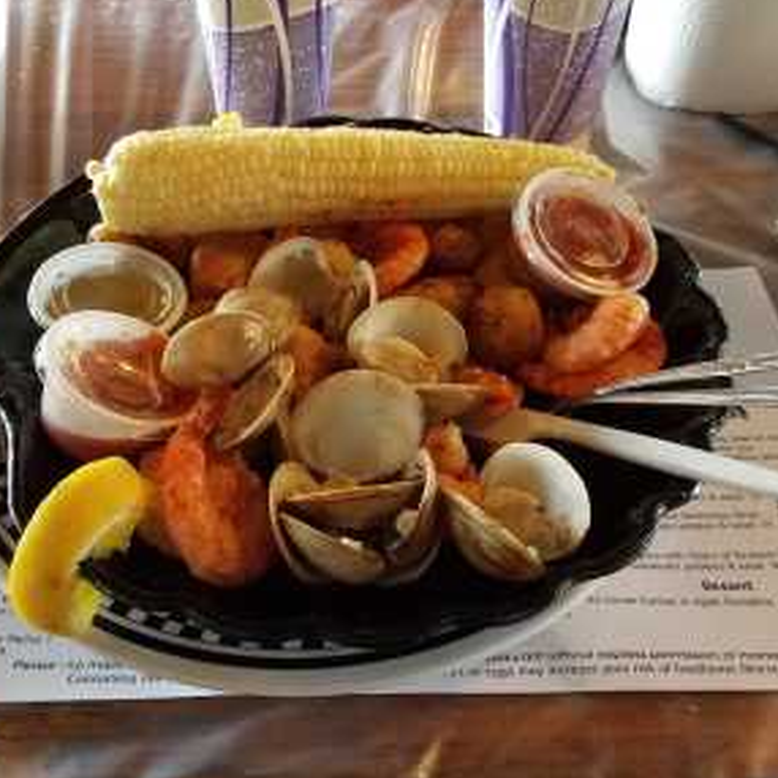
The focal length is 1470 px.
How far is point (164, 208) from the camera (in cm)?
59.0
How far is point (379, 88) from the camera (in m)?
0.81
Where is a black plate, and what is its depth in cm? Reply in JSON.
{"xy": [276, 599], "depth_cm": 47.5}
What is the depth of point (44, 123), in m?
0.79
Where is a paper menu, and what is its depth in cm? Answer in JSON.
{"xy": [621, 637], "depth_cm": 50.8}
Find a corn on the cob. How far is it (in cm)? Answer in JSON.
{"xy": [311, 175], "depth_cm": 59.7}
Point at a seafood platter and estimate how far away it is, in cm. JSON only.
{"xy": [314, 398], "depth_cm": 49.9}
